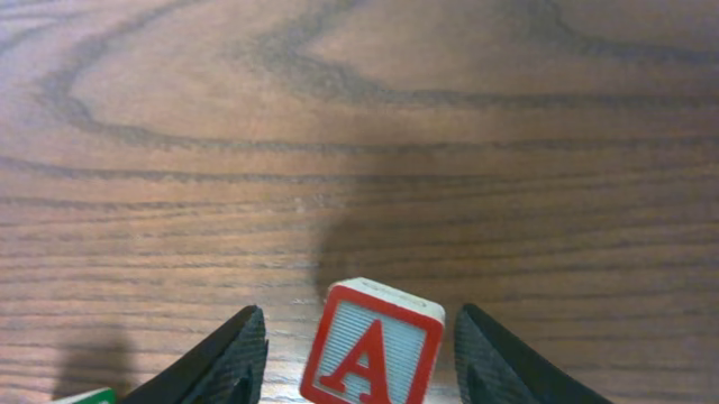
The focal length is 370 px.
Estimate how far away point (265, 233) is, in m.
0.132
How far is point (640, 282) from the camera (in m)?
0.104
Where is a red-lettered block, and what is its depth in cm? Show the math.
Location: (375, 347)
Opposite edges: (317, 333), (432, 369)
Apparent size = √((432 − 317)² + (369 − 333)²) = 121 px
Physical size ≈ 2.9 cm
Depth = focal length × physical size ÷ apparent size = 370 × 2.9 ÷ 121 = 8.9 cm
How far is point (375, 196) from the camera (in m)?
0.125
